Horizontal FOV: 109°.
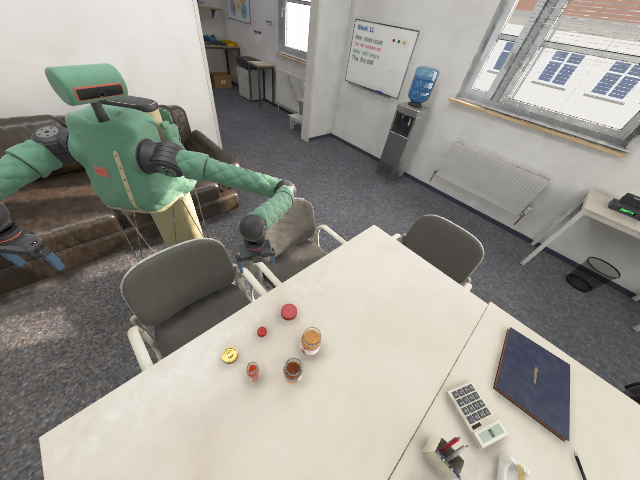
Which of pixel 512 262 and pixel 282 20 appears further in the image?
pixel 282 20

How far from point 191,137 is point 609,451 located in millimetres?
3493

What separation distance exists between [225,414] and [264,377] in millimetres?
155

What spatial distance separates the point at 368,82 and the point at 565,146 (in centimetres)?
251.8

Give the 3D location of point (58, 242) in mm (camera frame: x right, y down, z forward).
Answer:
(-1782, 17, 1574)

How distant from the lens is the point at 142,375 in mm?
805

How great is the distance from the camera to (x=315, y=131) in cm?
412.5

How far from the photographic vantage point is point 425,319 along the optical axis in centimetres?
110.2

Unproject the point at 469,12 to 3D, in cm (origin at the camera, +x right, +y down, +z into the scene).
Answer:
(155.1, -236.1, 239.6)

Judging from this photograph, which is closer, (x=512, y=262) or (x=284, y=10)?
(x=512, y=262)

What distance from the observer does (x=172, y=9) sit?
82.13 inches

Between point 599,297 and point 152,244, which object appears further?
point 599,297

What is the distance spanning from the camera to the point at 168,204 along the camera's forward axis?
1248mm

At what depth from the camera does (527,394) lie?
2.960ft

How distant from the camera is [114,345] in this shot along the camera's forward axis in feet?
4.898

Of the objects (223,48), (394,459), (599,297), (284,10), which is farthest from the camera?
(223,48)

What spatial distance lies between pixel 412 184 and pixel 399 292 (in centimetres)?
276.3

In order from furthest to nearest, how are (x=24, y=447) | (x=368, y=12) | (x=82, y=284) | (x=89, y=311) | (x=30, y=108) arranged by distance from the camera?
1. (x=368, y=12)
2. (x=30, y=108)
3. (x=82, y=284)
4. (x=89, y=311)
5. (x=24, y=447)

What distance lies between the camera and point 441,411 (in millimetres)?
844

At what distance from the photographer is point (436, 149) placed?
317.7 centimetres

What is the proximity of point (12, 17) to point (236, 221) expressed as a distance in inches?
79.44

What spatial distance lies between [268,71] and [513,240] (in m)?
5.460

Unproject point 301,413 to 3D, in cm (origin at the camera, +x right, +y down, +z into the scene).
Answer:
(-6.3, 59.1, 78.7)
